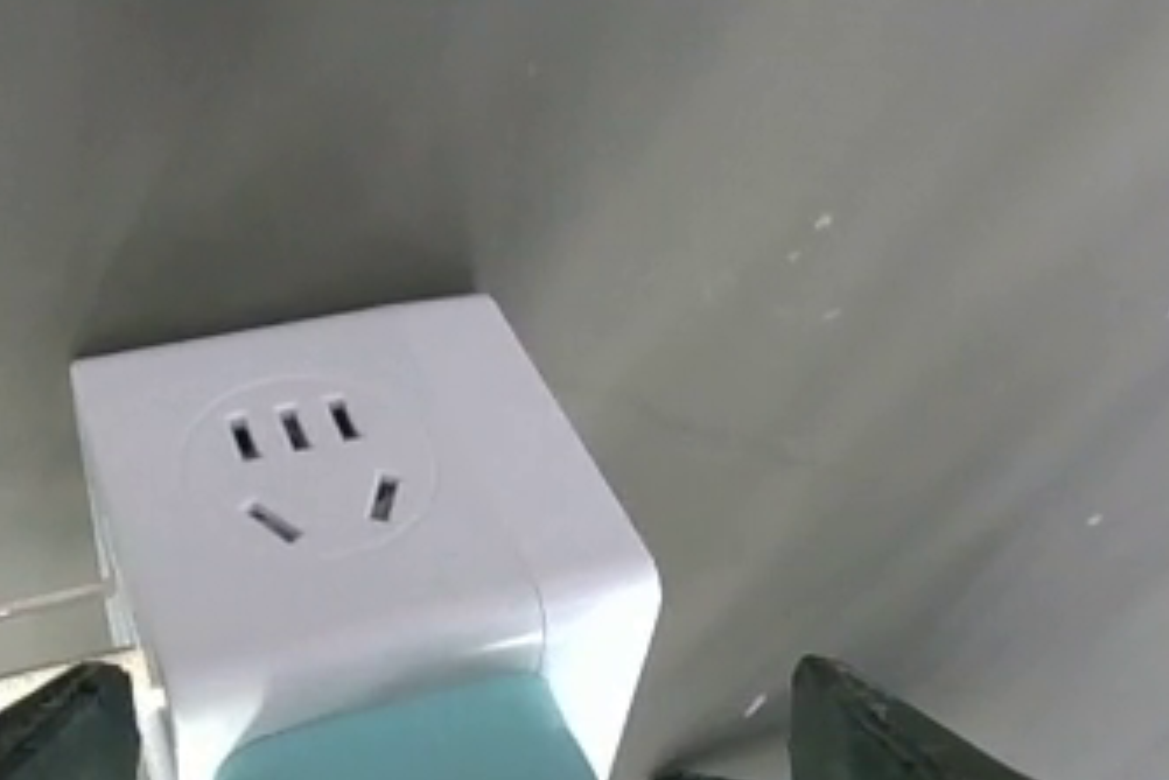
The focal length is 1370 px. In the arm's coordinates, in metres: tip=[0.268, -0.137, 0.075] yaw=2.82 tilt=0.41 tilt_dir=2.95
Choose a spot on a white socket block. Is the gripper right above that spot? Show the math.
White socket block: pixel (355, 508)
Going straight down, the gripper lands at: (457, 688)
Offset right in the picture ≈ -0.003 m
Offset up in the picture ≈ 0.008 m
Picture right, in the arm's axes = (cos(yaw), sin(yaw)) = (cos(2.82), sin(2.82)) = (-0.949, 0.316)
Picture up, in the arm's axes = (-sin(yaw), cos(yaw)) = (-0.316, -0.949)
Move = offset right × picture right + offset up × picture up = -0.003 × (-0.949, 0.316) + 0.008 × (-0.316, -0.949) = (0.000, -0.009) m
Target = tip + move = (0.268, -0.137) + (0.000, -0.009) = (0.268, -0.146) m
Distance to move = √(0.000² + (-0.009)²) = 0.009 m
Lined up (within 0.02 m)? 0.009 < 0.02, so yes
